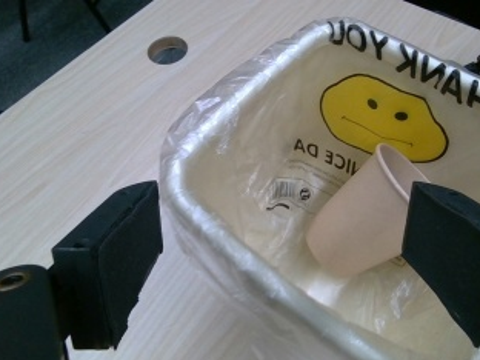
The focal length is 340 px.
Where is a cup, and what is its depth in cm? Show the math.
Location: (354, 236)
Endpoints: (327, 267), (416, 170)
Span in pixels = √((416 - 327)² + (267 - 170)²) = 132 px
True span ≈ 9.6 cm
Distance from the camera = focal length · true span / span in pixels = 340 · 9.6 / 132 = 24.7 cm
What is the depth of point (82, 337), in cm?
7.0
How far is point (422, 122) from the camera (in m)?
0.22
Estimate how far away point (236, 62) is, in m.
0.40
